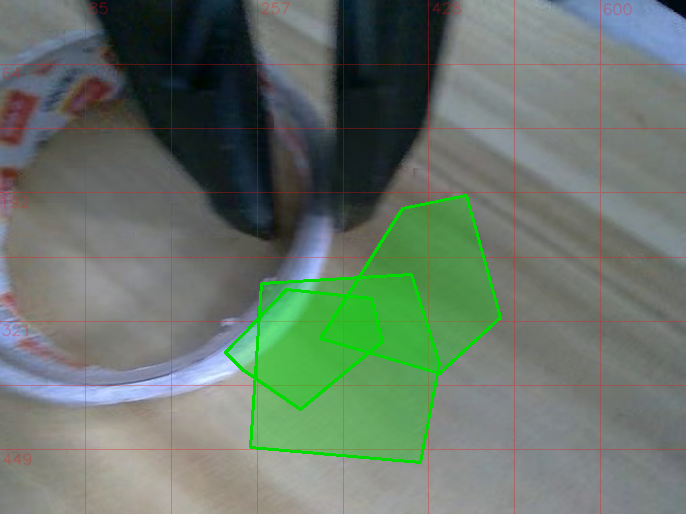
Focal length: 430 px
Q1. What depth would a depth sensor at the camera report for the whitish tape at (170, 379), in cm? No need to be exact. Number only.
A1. 9

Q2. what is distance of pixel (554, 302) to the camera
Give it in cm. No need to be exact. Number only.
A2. 10

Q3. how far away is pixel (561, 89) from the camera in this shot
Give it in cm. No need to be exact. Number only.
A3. 12

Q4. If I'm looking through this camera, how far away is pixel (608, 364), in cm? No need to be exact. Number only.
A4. 10

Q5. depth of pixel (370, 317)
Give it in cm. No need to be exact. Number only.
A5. 10

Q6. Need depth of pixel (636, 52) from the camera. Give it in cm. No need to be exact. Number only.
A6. 13

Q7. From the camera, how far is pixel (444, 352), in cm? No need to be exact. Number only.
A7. 10

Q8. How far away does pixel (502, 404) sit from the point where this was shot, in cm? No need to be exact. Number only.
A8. 9

